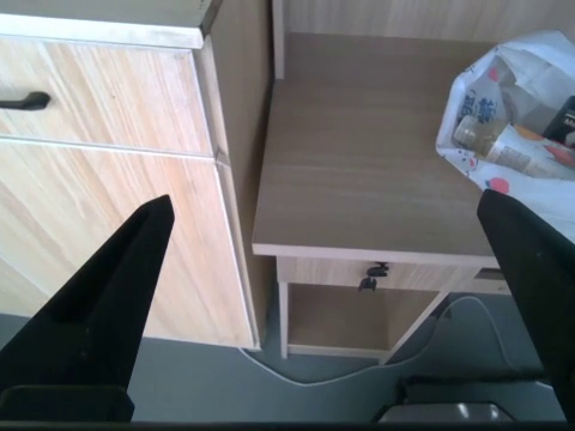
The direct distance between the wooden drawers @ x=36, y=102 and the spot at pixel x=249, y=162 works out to 10.8 inches.
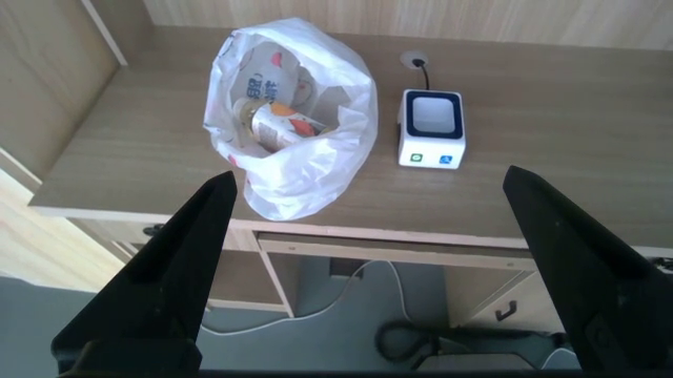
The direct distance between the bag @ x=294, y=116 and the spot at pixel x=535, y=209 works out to 18.1 inches.
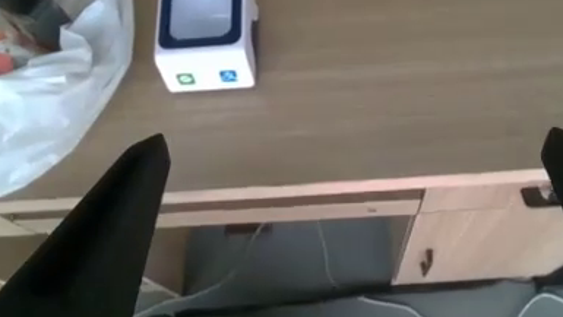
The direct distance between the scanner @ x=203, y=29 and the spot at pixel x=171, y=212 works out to 8.8 inches.
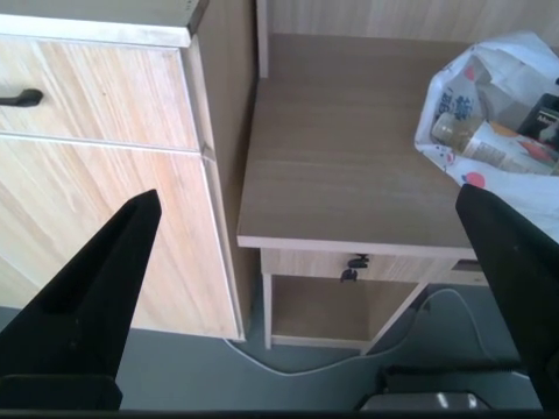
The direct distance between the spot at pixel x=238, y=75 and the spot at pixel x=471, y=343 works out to 40.8 inches.
